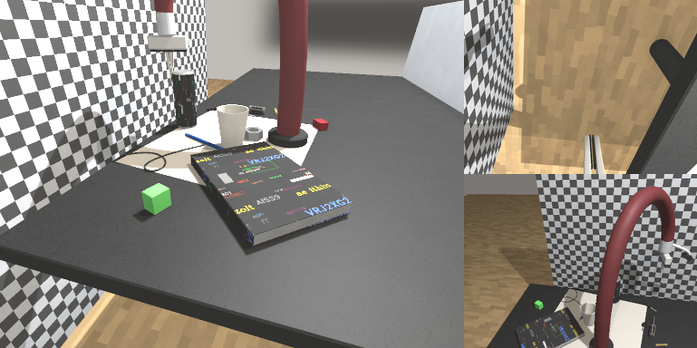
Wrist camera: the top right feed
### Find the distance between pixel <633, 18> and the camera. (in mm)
Roughly 850 millimetres

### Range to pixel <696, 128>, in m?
Roughly 0.220 metres

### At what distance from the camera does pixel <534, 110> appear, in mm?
Roughly 1112 millimetres

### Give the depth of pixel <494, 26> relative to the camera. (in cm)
Roughly 61.5 centimetres

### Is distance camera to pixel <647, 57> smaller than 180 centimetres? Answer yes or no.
Yes

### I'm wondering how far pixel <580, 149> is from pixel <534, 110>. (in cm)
Roughly 40.3 centimetres

